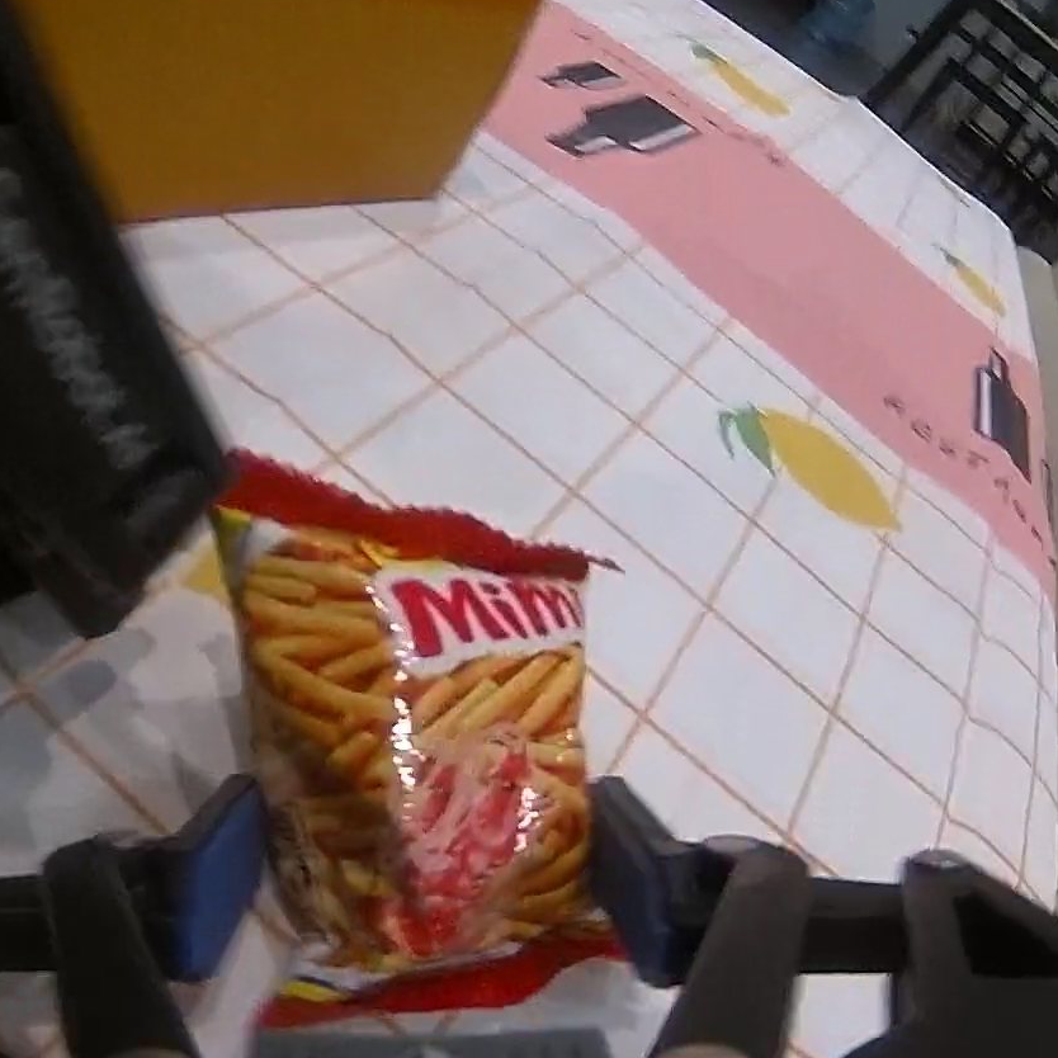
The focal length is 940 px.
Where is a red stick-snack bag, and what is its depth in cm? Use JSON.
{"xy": [411, 642], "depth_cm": 11.0}
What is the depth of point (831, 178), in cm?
46.9
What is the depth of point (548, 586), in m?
0.120
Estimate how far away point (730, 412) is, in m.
0.248
